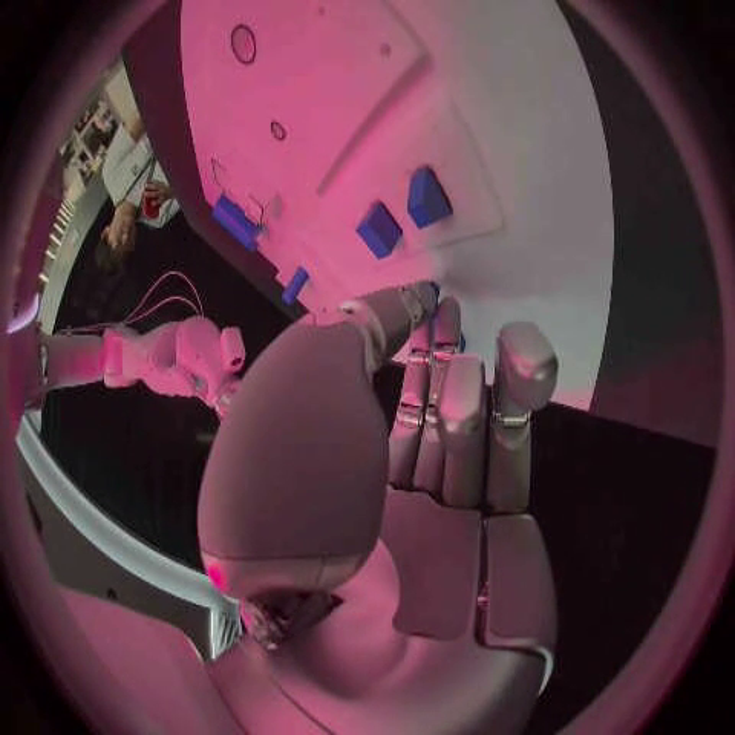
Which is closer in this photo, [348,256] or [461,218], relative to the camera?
[461,218]

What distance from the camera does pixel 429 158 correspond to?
70 millimetres

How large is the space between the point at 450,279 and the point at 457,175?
60mm

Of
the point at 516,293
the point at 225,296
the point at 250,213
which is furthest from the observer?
the point at 225,296

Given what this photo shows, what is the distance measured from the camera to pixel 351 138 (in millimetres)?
77

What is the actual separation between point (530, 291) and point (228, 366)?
1.175ft

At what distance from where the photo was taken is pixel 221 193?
17.7 cm

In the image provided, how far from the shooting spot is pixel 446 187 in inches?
3.00

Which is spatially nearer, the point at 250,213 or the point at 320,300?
the point at 250,213

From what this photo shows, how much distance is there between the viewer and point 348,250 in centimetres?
16.0

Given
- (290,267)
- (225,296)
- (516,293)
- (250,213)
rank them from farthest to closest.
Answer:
(225,296), (290,267), (250,213), (516,293)

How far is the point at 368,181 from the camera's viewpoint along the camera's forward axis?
0.097 metres

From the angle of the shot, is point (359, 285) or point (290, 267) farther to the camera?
point (290, 267)

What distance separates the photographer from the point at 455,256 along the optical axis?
0.107 metres

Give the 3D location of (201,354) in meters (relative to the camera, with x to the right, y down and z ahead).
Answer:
(-0.259, -0.017, 0.254)

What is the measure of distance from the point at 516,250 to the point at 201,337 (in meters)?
0.378

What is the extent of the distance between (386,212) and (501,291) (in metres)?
0.077

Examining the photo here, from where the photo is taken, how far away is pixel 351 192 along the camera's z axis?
0.109 m

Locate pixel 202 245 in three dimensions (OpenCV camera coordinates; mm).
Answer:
(-496, -291, 451)

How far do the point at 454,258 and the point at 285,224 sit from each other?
166 millimetres

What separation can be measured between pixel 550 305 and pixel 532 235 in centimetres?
3.8

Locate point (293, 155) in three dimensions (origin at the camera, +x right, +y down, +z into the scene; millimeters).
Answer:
(-50, -110, 101)

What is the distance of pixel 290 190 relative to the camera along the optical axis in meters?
0.133
